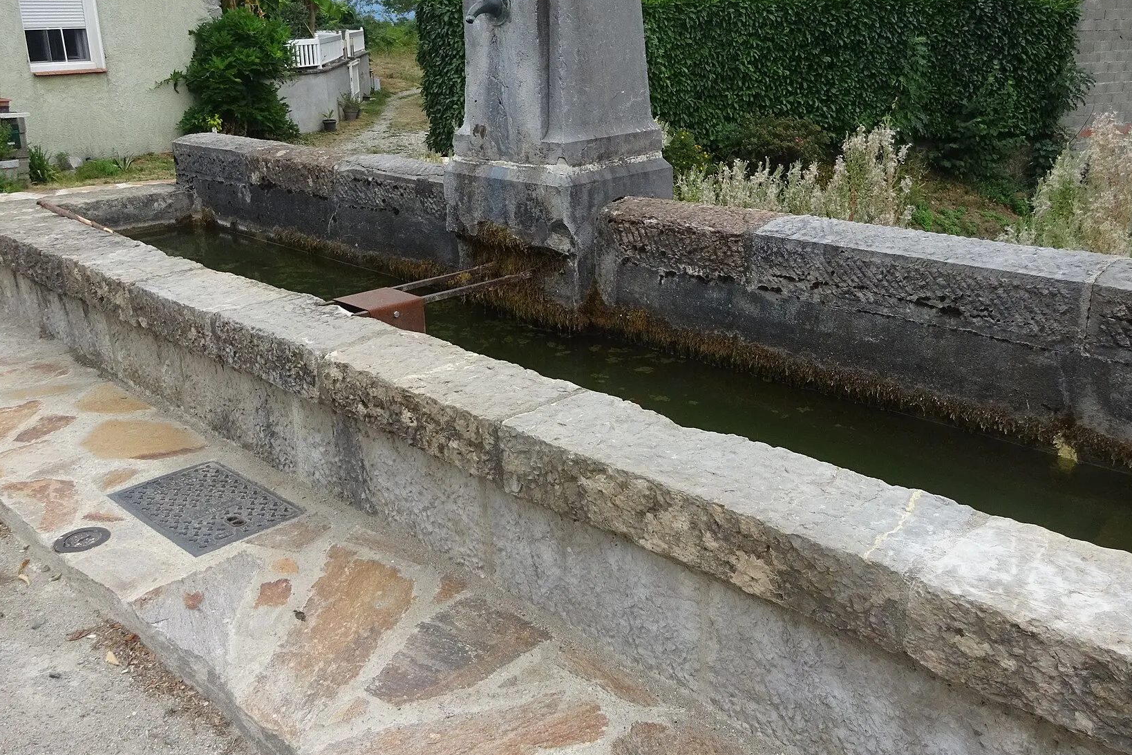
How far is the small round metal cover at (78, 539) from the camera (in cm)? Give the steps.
Edges: (53, 549), (109, 530)
Real size ≈ 16.3 cm
Apparent size = √((109 − 53)² + (549 − 530)²) = 59 px
Focal length ≈ 1040 px
Depth = focal length × real size ÷ apparent size = 1040 × 16.3 ÷ 59 = 287.3 cm
